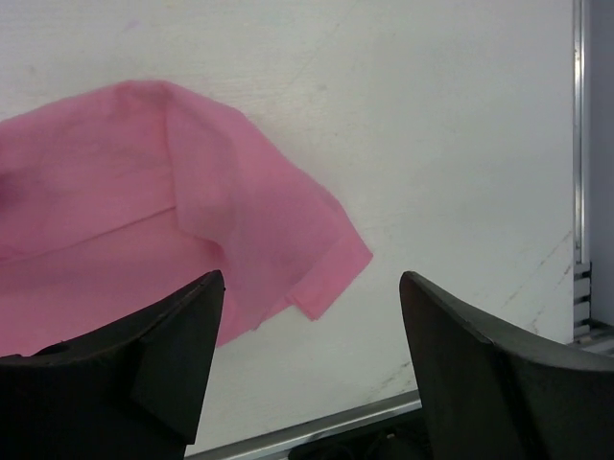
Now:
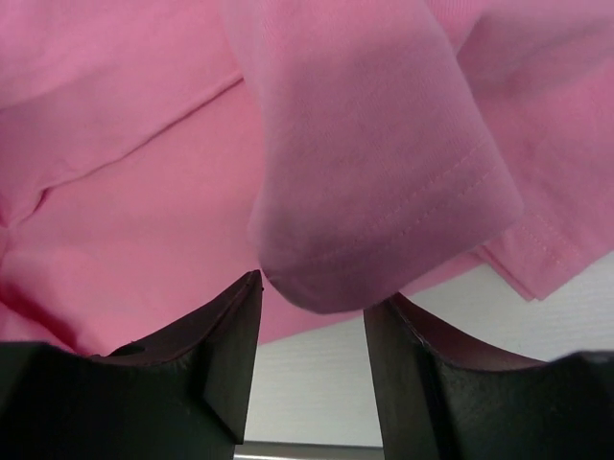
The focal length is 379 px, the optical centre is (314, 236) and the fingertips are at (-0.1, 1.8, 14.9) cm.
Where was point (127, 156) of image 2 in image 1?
[72, 246]
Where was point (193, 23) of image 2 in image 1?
[147, 177]
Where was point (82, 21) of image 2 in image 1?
[66, 165]
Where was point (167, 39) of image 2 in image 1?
[127, 183]
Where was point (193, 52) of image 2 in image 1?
[143, 191]
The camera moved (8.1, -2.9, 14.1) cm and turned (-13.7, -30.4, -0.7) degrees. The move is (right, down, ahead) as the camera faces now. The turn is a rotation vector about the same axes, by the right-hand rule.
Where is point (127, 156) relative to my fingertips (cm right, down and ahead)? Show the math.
Same point in image 1: (72, 246)
Lens distortion: small
Corrected for the turn = (72, 246) rotated by (13.7, 30.4, 0.7) degrees = (299, 156)
Disparity in x = 299 − 127 = 172 px
Pixels from centre = 299 − 314 = -15 px
Depth = (focal length × move right − pixels from centre × move ahead) / disparity = (379 × 8.1 − (-15) × 14.1) / 172 = (3069.9 − (-211.5)) / 172 = 3281.4 / 172 = 19.1 cm
Right of the camera ≈ -9.6 cm
Down from the camera ≈ -4.0 cm
Offset = (right, down, depth) − fingertips = (-9.6, -4.0, 19.1) − (-0.1, 1.8, 14.9) = (-9.5, -5.8, 4.2) cm
Is that point where the fingertips would close? no
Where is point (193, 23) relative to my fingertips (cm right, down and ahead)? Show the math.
Same point in image 1: (147, 177)
Lens distortion: small
Corrected for the turn = (147, 177) rotated by (13.7, 30.4, 0.7) degrees = (357, 85)
Disparity in x = 357 − 193 = 164 px
Pixels from centre = 357 − 314 = 43 px
Depth = (focal length × move right − pixels from centre × move ahead) / disparity = (379 × 8.1 − 43 × 14.1) / 164 = (3069.9 − 606.3) / 164 = 2463.6 / 164 = 15.0 cm
Right of the camera = (x − centre x) × depth / focal length = (193 − 314) × 15.0 / 379 = -4.8 cm
Down from the camera = (y − centre y) × depth / focal length = (23 − 236) × 15.0 / 379 = -8.4 cm
Offset = (right, down, depth) − fingertips = (-4.8, -8.4, 15.0) − (-0.1, 1.8, 14.9) = (-4.7, -10.2, 0.1) cm
Is that point where the fingertips would close? no
